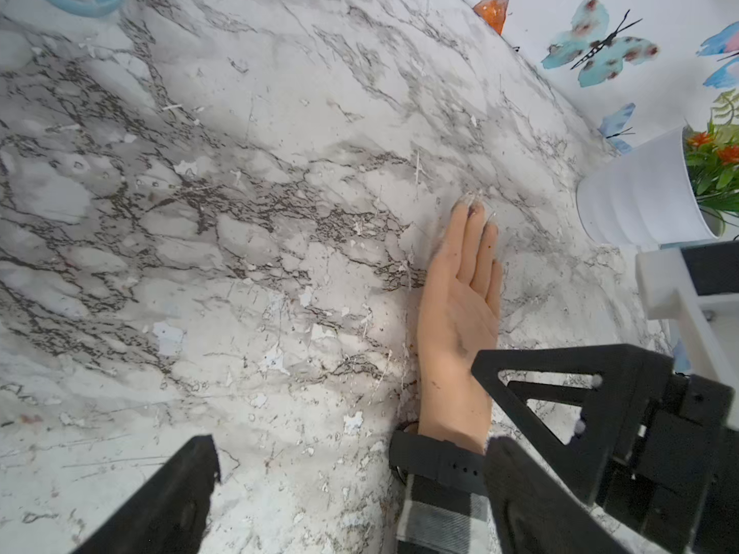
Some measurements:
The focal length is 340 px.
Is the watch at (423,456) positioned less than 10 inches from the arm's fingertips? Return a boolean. true
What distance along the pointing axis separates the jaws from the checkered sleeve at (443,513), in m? Along the tool axis, the checkered sleeve at (443,513) sits beyond the tool tip by 0.057 meters.
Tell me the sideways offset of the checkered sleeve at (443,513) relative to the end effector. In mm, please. Lining my fingers up with the checkered sleeve at (443,513) takes a sideways move of 59 millimeters to the right.
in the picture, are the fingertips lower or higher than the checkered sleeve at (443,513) The fingertips are higher in the picture.
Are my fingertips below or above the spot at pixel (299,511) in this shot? The fingertips appear above the spot at pixel (299,511) in the shot.
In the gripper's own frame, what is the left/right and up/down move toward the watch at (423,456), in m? The sideways and vertical offset from the gripper's axis to the watch at (423,456) is 0.049 meters to the right and 0.118 meters down.
